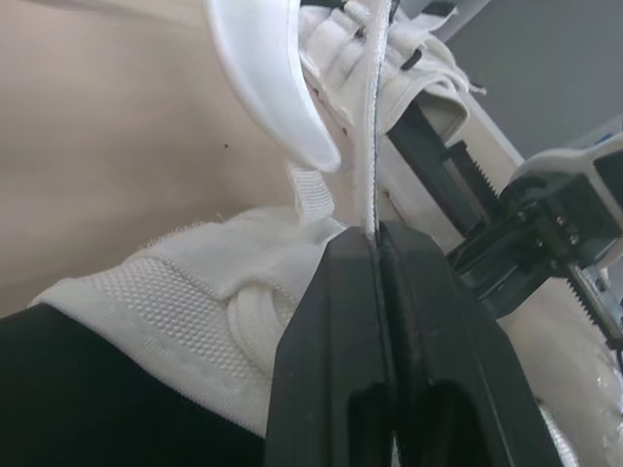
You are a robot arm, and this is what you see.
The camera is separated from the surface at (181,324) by 3.7 inches.
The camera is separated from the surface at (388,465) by 2.5 inches.
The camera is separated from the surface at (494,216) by 9.0 inches.
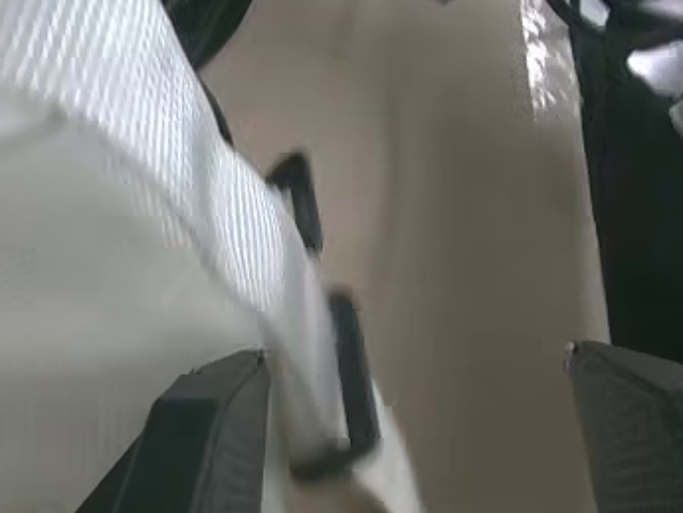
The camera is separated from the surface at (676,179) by 35.6 inches.
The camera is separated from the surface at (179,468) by 2.7 inches.
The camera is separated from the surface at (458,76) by 13.3 inches.
